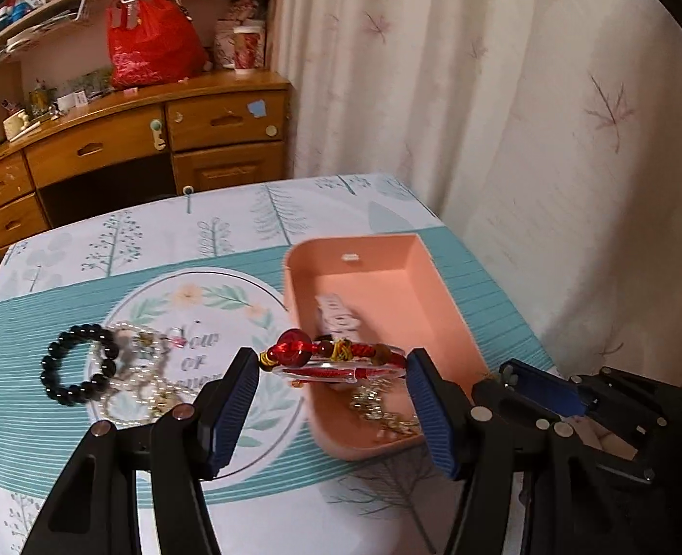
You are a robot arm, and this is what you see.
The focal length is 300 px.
The distance between the lens and the wooden desk seen at <136, 144> is 24.3 inches.
The z-distance from the camera to the white curtain seen at <524, 120> is 8.9 inches.
The scene depth at the pink box seen at <379, 261> is 11.6 inches.
From the white curtain seen at <524, 120> to the pink box seen at <379, 261> it is 8.4 inches.
The z-distance from the camera to pixel <148, 436> is 2.5 inches.
Measured in 3D, the distance from pixel <537, 389> to the wooden desk seen at <136, 144> is 36.6 inches.
The depth of pixel <102, 271> is 9.9 inches.
